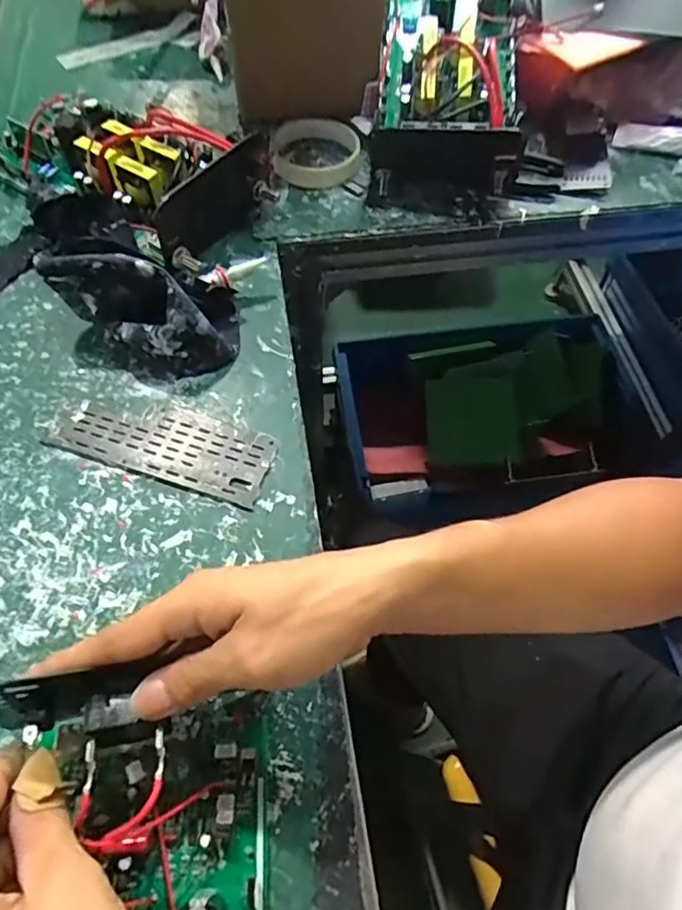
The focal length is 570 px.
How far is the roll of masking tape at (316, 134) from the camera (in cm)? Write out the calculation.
Edges: (272, 154), (360, 154)
True span ~ 8.5 cm
Apparent span = 360 - 272 = 88 px
Distance = focal length * true span / apparent span = 570 * 8.5 / 88 = 55.1 cm
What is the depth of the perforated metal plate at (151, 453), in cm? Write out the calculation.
Edges: (56, 421), (262, 488)
True span ~ 15.1 cm
Apparent span = sqrt((262 - 56)**2 + (488 - 421)**2) = 217 px
Distance = focal length * true span / apparent span = 570 * 15.1 / 217 = 39.7 cm
